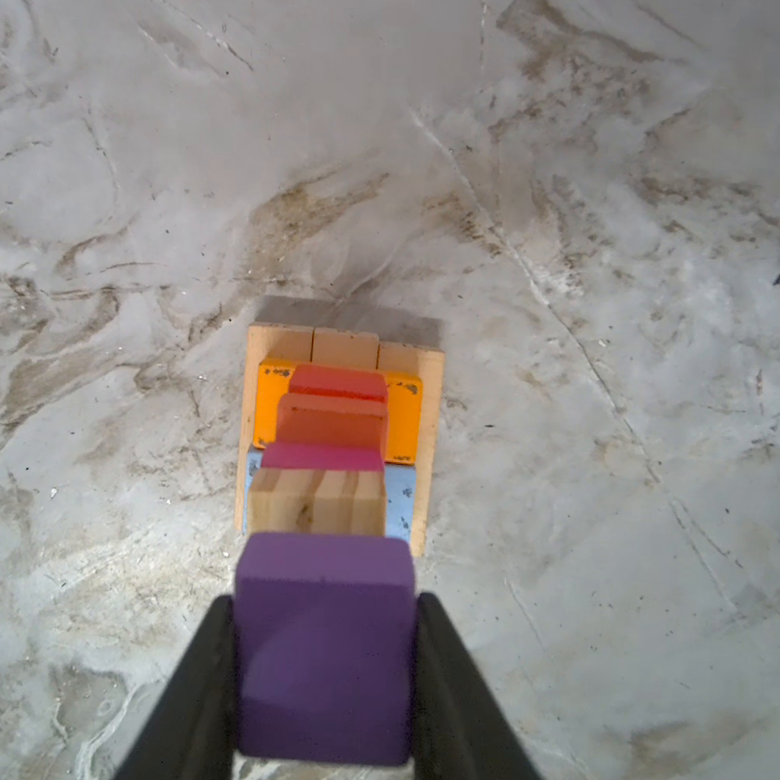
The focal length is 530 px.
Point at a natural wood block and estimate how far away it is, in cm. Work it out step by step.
Pixel: (297, 500)
Endpoints: (249, 500), (385, 503)
Size in pixels = √((385 − 249)² + (503 − 500)²) = 136 px
True size ≈ 2.8 cm
Depth = focal length × true size ÷ size in pixels = 530 × 2.8 ÷ 136 = 10.9 cm
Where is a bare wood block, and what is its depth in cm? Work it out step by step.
Pixel: (349, 350)
Endpoints: (313, 345), (378, 353)
Size in pixels = √((378 − 313)² + (353 − 345)²) = 65 px
True size ≈ 2.4 cm
Depth = focal length × true size ÷ size in pixels = 530 × 2.4 ÷ 65 = 19.6 cm
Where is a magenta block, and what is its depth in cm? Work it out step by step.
Pixel: (286, 454)
Endpoints: (263, 454), (382, 459)
Size in pixels = √((382 − 263)² + (459 − 454)²) = 119 px
True size ≈ 2.9 cm
Depth = focal length × true size ÷ size in pixels = 530 × 2.9 ÷ 119 = 12.9 cm
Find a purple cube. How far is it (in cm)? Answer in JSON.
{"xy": [323, 594], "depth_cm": 8.5}
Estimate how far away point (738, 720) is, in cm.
21.9
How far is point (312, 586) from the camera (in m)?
0.085
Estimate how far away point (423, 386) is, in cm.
19.6
